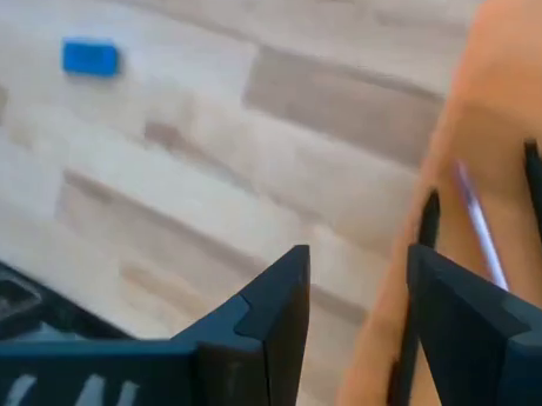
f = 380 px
<question>If a tag for the gripper must sit beside it facing away from the black pen @ (540,170), should it go on the gripper's left or right side?</question>
<answer>Left</answer>
<question>To tow the black pen @ (540,170) further from the centre of the photo, which side of it should the rope be tied to, right or left?</question>
<answer>Right</answer>
